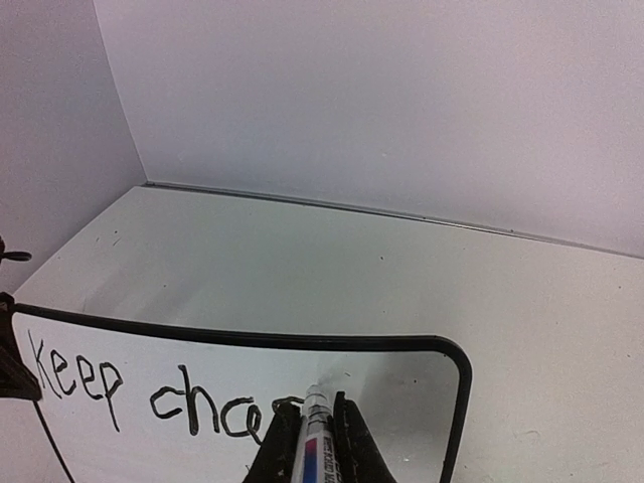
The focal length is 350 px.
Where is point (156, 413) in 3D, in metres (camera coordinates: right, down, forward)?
(-0.089, 0.096, 0.166)

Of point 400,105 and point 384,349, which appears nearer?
point 384,349

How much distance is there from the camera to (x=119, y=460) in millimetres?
182

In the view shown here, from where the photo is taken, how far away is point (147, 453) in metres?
0.174

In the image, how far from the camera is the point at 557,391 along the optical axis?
279 mm

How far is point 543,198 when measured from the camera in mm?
455

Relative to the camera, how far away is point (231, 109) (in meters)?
0.596

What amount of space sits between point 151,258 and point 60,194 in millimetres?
306

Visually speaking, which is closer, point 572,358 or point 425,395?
point 425,395

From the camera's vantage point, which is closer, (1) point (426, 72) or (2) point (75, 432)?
(2) point (75, 432)

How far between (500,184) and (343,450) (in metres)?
0.509

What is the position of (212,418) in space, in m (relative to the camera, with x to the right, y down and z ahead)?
(-0.052, 0.090, 0.158)

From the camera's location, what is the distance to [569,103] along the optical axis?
0.356 m

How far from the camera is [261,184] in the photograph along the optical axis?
2.232 feet

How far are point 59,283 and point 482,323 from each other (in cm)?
68.5

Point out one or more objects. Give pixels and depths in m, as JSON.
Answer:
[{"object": "marker", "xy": [320, 428], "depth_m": 0.077}, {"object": "whiteboard", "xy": [401, 388], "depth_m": 0.139}]

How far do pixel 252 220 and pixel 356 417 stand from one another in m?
0.532

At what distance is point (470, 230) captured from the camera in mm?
502
